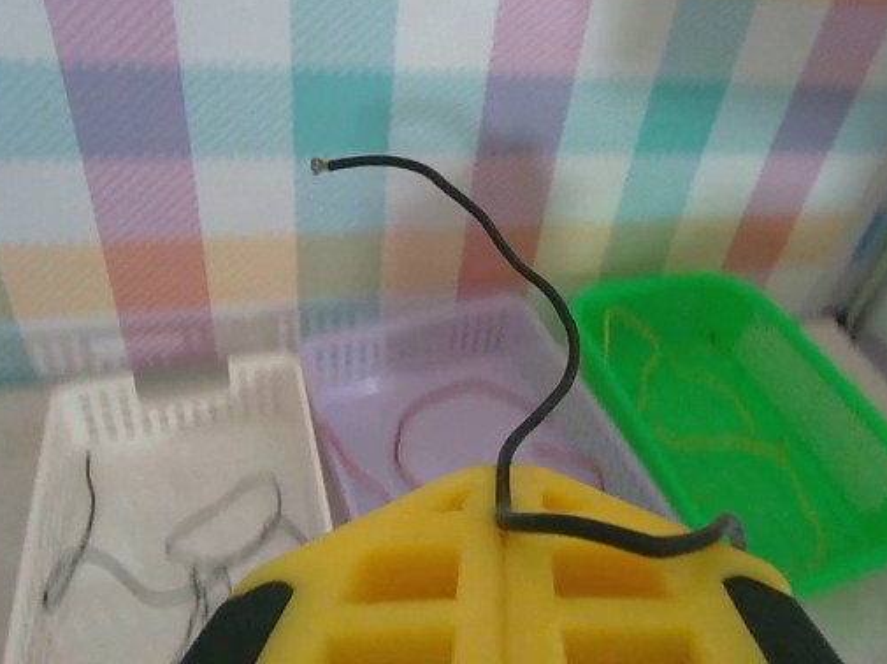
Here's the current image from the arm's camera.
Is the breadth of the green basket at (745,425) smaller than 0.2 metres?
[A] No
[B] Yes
[A]
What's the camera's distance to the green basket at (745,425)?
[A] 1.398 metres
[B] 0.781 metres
[B]
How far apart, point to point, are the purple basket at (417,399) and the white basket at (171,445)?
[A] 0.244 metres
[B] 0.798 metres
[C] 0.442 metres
[A]
